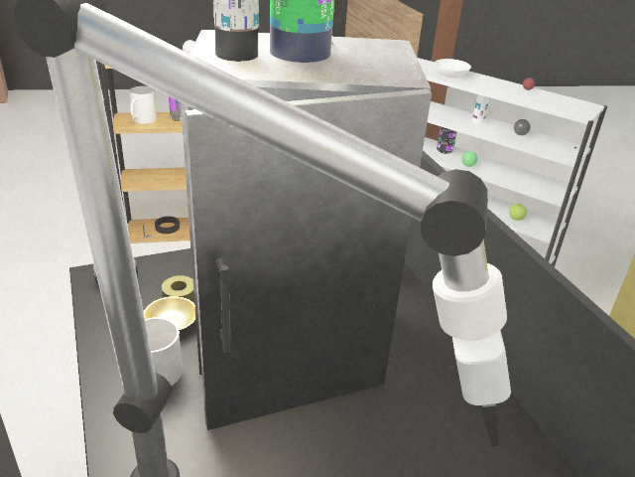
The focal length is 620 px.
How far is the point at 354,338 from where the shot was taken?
0.994 meters

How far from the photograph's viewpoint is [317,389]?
1.028 meters

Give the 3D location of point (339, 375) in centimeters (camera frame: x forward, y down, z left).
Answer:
(103.0, 22.5, -3.7)

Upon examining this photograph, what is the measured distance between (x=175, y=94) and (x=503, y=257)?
87.4cm

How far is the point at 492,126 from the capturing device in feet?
7.328

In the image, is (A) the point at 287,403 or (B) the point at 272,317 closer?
(B) the point at 272,317

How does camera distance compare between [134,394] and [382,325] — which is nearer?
[134,394]

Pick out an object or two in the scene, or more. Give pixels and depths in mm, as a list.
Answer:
- bowl (173, 311): 1211 mm

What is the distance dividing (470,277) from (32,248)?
233.7 centimetres

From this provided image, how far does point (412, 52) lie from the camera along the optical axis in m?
0.928

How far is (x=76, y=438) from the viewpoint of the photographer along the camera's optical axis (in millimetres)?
1766

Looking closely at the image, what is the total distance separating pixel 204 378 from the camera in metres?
0.922

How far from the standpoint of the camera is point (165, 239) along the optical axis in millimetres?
2587

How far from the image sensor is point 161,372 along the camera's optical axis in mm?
1033

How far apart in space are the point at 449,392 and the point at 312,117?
0.714 m

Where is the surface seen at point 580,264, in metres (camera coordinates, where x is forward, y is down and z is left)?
(2.621, 0.110, -1.105)

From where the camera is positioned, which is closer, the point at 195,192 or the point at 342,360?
the point at 195,192

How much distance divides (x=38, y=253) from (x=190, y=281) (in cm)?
147.4
